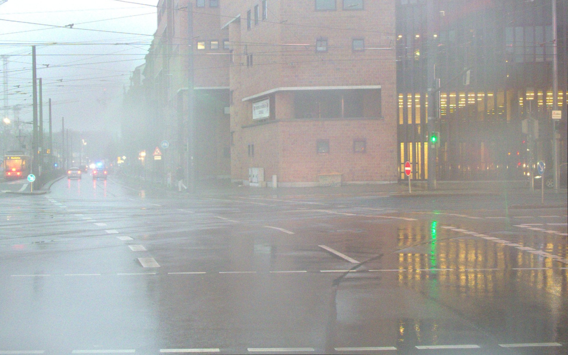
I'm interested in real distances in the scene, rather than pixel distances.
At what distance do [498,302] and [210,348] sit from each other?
1395 inches

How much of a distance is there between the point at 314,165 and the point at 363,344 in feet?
191

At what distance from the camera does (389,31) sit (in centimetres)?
6631

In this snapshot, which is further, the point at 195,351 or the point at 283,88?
the point at 283,88

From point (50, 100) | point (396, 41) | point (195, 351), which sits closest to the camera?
point (195, 351)

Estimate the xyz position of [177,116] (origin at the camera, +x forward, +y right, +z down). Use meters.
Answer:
(79.19, -8.17, -4.46)

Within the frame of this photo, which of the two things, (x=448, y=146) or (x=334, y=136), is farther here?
(x=334, y=136)

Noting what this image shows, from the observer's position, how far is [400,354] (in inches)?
316

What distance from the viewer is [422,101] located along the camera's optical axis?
66.3 metres

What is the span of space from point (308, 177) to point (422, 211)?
3619cm

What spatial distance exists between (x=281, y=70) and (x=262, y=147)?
8698 millimetres

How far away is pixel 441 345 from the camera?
8.45 metres

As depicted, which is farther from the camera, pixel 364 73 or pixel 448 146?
pixel 364 73

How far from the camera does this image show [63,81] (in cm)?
5717

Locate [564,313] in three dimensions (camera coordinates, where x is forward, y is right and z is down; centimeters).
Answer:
(4174, 1164, 569)

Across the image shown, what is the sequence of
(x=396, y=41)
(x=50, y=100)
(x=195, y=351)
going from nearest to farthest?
(x=195, y=351) < (x=50, y=100) < (x=396, y=41)

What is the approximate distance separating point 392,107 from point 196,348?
193 ft

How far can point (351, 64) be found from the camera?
66461 millimetres

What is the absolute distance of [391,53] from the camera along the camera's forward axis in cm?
6637

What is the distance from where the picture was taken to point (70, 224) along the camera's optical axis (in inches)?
2267

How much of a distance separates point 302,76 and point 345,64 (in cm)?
294

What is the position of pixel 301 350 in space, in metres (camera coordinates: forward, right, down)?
(8.14, 0.16, 1.41)

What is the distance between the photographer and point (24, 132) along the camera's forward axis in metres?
56.9
